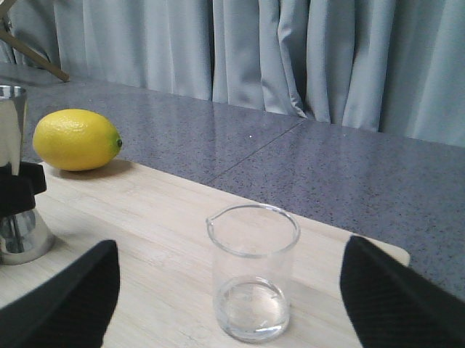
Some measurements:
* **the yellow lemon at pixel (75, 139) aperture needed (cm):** 8.3
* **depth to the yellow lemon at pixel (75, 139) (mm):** 341
